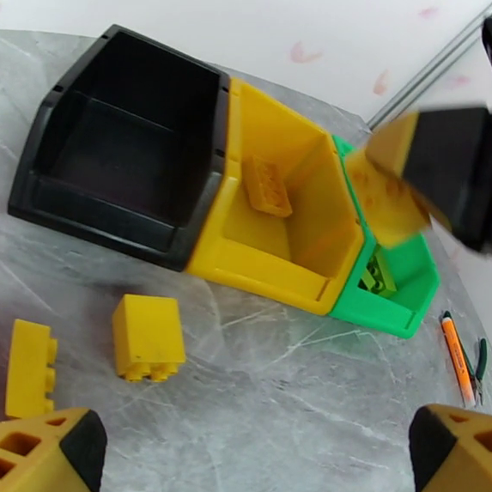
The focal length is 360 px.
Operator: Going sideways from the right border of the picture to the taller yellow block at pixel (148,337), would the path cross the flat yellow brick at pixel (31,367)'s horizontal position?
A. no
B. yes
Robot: A
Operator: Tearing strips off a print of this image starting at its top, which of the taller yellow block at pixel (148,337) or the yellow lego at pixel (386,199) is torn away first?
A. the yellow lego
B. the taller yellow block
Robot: A
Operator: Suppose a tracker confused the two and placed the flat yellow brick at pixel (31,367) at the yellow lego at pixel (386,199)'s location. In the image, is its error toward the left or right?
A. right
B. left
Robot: A
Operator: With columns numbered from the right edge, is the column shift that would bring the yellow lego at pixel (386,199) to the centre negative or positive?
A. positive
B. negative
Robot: A
